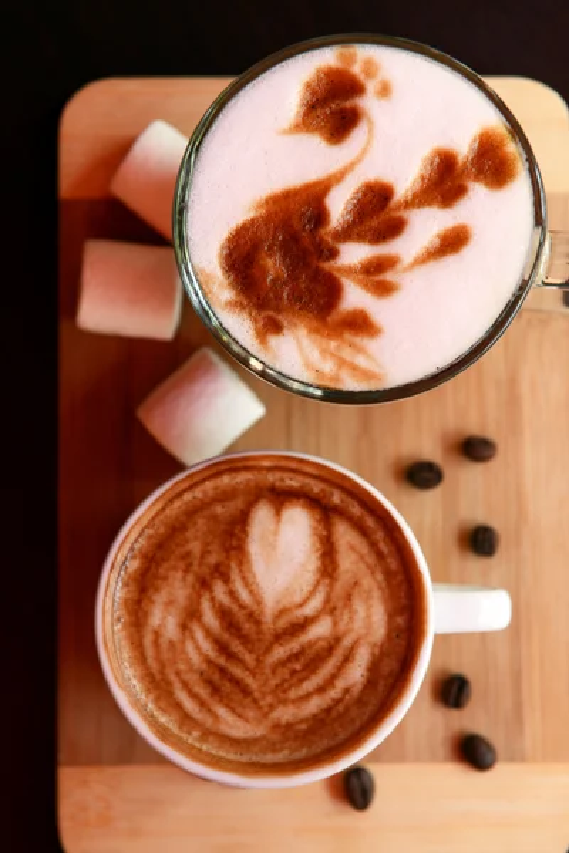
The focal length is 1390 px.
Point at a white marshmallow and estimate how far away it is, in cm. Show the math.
Location: (199, 408)
Endpoints: (151, 434), (246, 385)
Size in the image = √((246 - 151)² + (434 - 385)²) = 107 px
Real size ≈ 2.9 cm
Distance from the camera = focal length × real size / size in the image = 1390 × 2.9 / 107 = 37.7 cm
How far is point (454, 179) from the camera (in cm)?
32.1
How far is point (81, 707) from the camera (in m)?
0.388
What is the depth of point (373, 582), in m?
0.359
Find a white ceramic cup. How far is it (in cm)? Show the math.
Location: (437, 621)
Endpoints: (110, 687), (511, 604)
Size in the image = √((511 - 110)² + (687 - 604)²) = 409 px
Real size ≈ 10.3 cm
Distance from the camera = focal length × real size / size in the image = 1390 × 10.3 / 409 = 35.0 cm
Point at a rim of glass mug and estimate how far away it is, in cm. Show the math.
Location: (329, 391)
Endpoints: (175, 204), (545, 260)
Size in the image = √((545 - 175)² + (260 - 204)²) = 374 px
Real size ≈ 8.8 cm
Distance from the camera = focal length × real size / size in the image = 1390 × 8.8 / 374 = 32.7 cm
